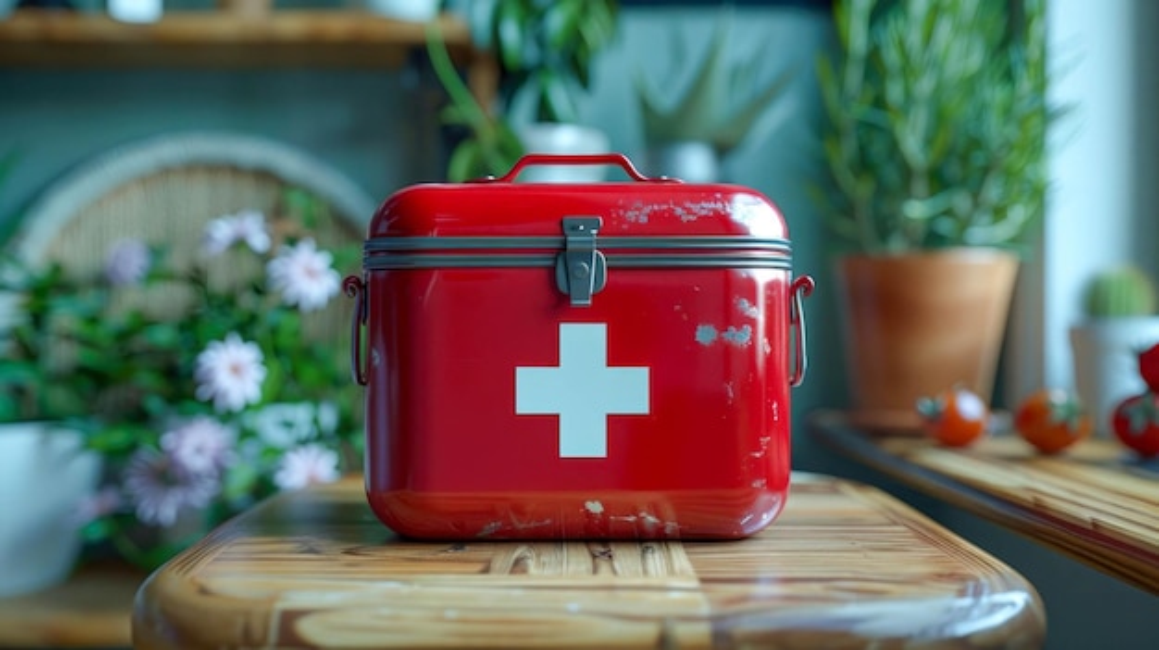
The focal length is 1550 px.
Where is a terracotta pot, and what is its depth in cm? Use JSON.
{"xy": [922, 325], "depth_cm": 135.6}
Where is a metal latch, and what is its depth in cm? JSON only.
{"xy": [580, 260], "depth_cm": 88.0}
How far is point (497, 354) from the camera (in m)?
0.890
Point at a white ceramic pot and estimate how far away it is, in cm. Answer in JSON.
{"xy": [563, 145], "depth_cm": 141.1}
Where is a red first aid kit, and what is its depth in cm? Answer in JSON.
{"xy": [576, 358], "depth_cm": 89.0}
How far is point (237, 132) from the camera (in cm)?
158.1
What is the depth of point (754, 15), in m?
1.554
